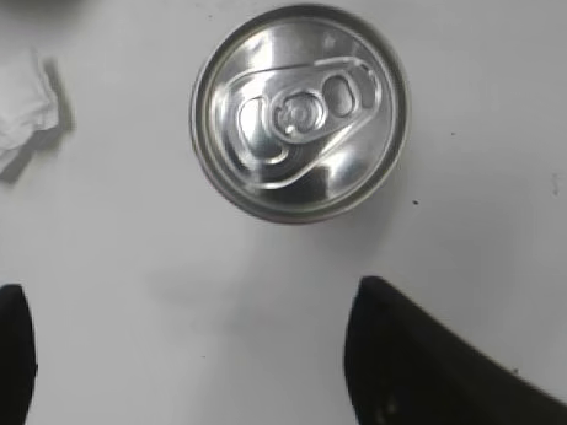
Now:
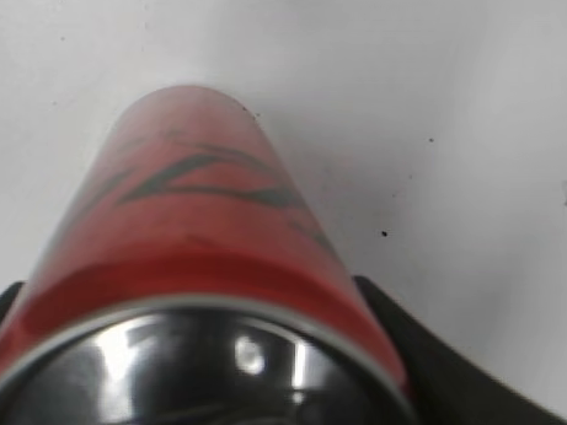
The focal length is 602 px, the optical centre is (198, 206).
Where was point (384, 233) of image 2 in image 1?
[415, 202]
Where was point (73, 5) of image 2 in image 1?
[215, 23]
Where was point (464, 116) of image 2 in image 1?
[475, 119]
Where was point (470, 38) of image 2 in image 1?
[479, 65]
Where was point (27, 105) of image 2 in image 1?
[174, 85]
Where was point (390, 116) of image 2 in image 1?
[422, 114]
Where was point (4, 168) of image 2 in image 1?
[150, 127]
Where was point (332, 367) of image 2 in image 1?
moved
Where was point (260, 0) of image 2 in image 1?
hidden
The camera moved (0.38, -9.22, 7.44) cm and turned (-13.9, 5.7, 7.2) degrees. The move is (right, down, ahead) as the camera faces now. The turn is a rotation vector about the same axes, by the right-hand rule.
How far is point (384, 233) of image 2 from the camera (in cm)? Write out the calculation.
In image 1: (415, 202)
Lens distortion: small
With the camera's turn undone = (415, 202) rotated by (13.9, -5.7, -7.2) degrees = (344, 31)
Parallax in y = 31 − 233 = -202 px
Pixels from centre = 31 − 206 = -175 px
Depth = (focal length × move down − pixels from centre × move ahead) ÷ parallax = (602 × (-9.22) − (-175) × 7.44) ÷ (-202) = (-5550.44 − (-1302)) ÷ (-202) = -4248.44 ÷ (-202) = 21.0 cm
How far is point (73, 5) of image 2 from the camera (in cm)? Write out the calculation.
In image 1: (215, 23)
Lens distortion: small
With the camera's turn undone = (215, 23) rotated by (13.9, -5.7, -7.2) degrees = (118, -151)
Parallax in y = -151 − 5 = -156 px
Pixels from centre = -151 − 206 = -357 px
Depth = (focal length × move down − pixels from centre × move ahead) ÷ parallax = (602 × (-9.22) − (-357) × 7.44) ÷ (-156) = (-5550.44 − (-2656.08)) ÷ (-156) = -2894.36 ÷ (-156) = 18.6 cm
